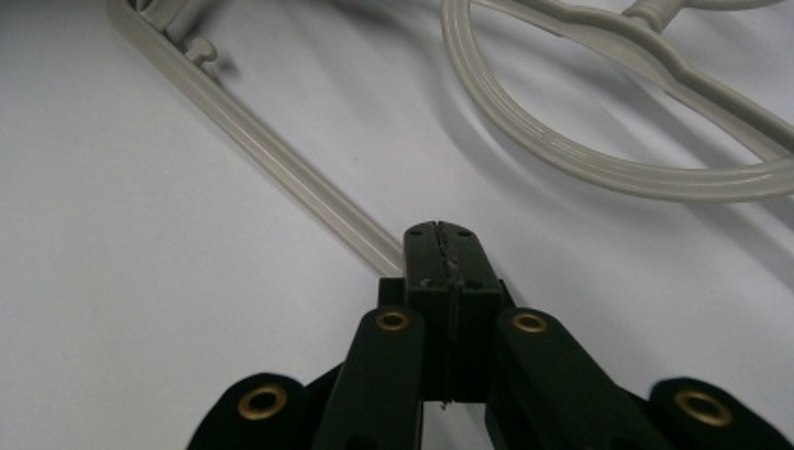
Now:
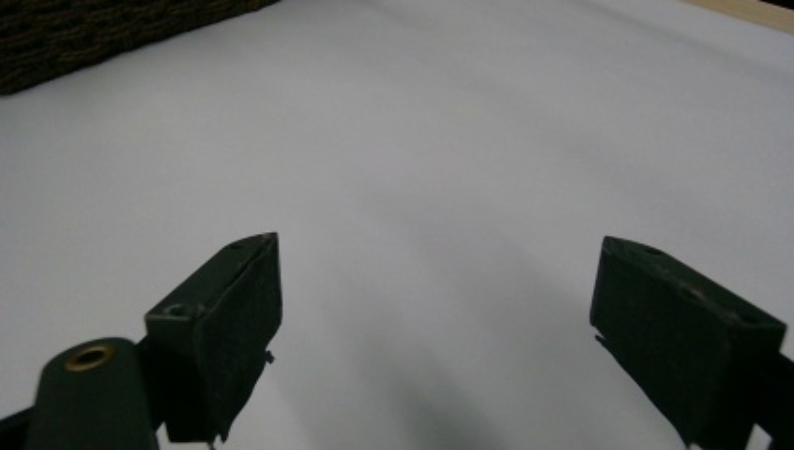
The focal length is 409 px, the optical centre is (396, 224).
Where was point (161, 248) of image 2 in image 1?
[203, 226]
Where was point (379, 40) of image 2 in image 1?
out of view
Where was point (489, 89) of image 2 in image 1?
[713, 26]
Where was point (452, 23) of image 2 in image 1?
out of view
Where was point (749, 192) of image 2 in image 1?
out of view
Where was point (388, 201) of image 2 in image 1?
[550, 203]
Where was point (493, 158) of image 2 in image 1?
[722, 152]
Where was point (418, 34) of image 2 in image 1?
out of view
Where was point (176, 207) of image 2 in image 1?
[227, 161]
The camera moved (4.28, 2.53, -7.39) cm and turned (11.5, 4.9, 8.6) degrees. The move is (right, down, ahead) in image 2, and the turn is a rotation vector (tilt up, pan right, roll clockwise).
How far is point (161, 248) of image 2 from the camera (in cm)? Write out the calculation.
Match in image 1: (203, 226)
Lens distortion: small
Without the rotation = (203, 226) rotated by (-11.5, -4.9, -8.6) degrees = (161, 345)
Shift in y = 345 - 248 = 97 px
Pixels from centre = 345 - 224 = 121 px
Depth = (focal length · move down - pixels from centre · move ahead) / shift = (409 · 2.53 - 121 · (-7.39)) / 97 = (1034.77 - (-894.19)) / 97 = 1928.96 / 97 = 19.9 cm
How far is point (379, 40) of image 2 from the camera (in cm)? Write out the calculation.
Match in image 1: out of view, so can't triangulate
Depth by eye ≈ 30.7 cm
